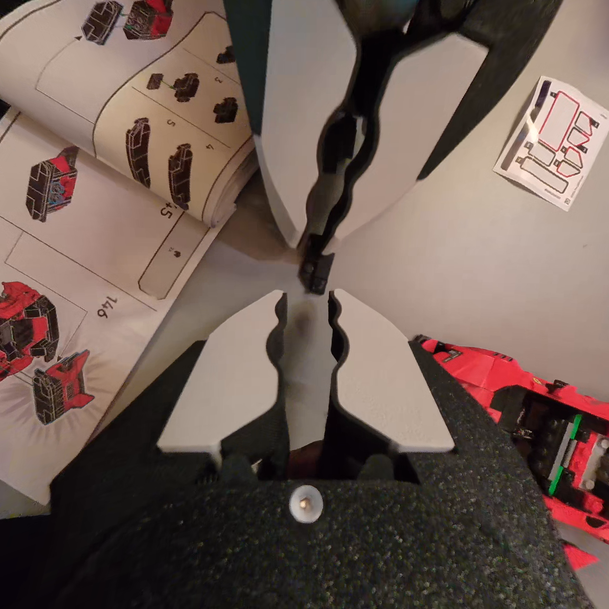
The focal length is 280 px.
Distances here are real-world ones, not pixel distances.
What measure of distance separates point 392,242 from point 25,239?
0.665 feet

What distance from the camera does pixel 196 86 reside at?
14.7 cm

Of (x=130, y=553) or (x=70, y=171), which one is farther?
(x=70, y=171)

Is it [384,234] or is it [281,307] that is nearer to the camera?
[281,307]

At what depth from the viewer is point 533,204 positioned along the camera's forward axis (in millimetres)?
165

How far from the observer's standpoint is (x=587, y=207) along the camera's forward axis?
166 millimetres

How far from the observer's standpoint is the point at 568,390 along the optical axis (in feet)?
0.431

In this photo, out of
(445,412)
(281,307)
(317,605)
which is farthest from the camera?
(281,307)

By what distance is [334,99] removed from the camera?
93 millimetres

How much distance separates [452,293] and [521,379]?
56 millimetres

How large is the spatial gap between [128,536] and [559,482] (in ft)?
0.671

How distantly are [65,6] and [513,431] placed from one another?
311mm

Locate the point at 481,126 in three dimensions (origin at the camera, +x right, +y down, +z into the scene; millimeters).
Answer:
(106, -106, 166)

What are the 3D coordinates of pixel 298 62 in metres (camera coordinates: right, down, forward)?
(-0.001, -0.073, 0.086)

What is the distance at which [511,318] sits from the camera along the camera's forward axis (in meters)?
0.164

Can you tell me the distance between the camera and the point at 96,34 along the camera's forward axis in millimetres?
144

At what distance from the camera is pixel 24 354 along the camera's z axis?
0.156 metres

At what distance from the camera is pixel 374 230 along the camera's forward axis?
163 millimetres

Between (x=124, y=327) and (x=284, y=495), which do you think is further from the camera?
(x=124, y=327)

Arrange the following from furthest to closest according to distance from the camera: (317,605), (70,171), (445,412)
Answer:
(70,171) > (445,412) > (317,605)

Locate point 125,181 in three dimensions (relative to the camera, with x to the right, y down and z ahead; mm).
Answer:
(-97, -67, 156)

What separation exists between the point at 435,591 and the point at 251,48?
0.426ft

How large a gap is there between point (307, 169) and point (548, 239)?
15.7 centimetres
